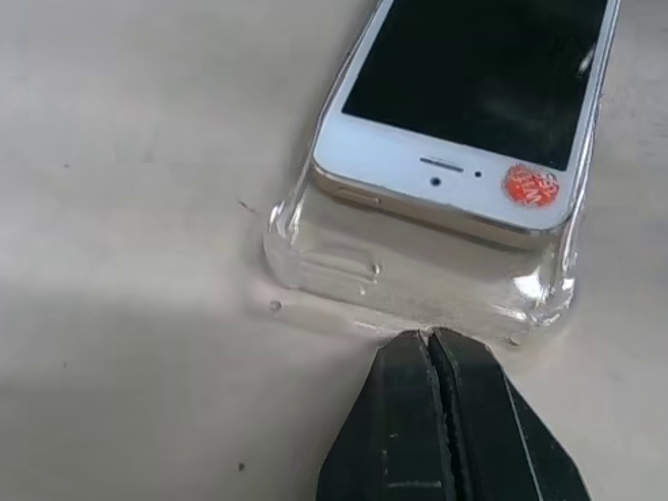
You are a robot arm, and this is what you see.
Q: I'd like to know the width of the orange-red sticker.
A: 1.1 centimeters
Q: how far away is the phone from the camera in this shot
A: 11.6 centimeters
